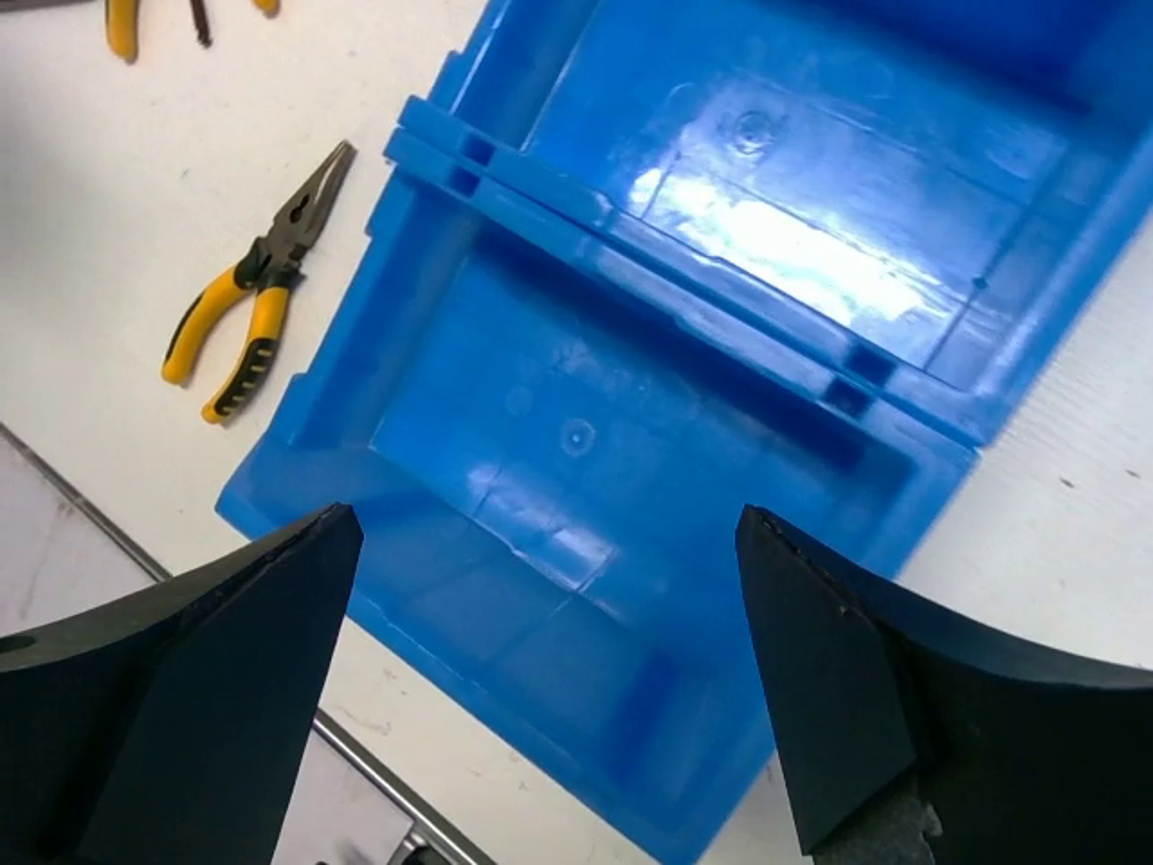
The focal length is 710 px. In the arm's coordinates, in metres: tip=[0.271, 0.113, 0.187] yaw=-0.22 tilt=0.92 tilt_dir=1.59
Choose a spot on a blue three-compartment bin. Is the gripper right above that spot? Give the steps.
Blue three-compartment bin: at (698, 154)
Where the gripper would land: (680, 478)
Offset right in the image ≈ 0.008 m
Offset up in the image ≈ 0.141 m
Image right, in the arm's axes = (cos(yaw), sin(yaw)) = (cos(-0.22), sin(-0.22)) = (0.976, -0.218)
Image up, in the arm's axes = (-sin(yaw), cos(yaw)) = (0.218, 0.976)
Move = offset right × image right + offset up × image up = 0.008 × (0.976, -0.218) + 0.141 × (0.218, 0.976) = (0.039, 0.136) m
Goal = tip + move = (0.271, 0.113) + (0.039, 0.136) = (0.310, 0.249) m
Length of the move = √(0.039² + 0.136²) = 0.141 m
Lined up (within 0.02 m)? 0.141 ≥ 0.02, so no
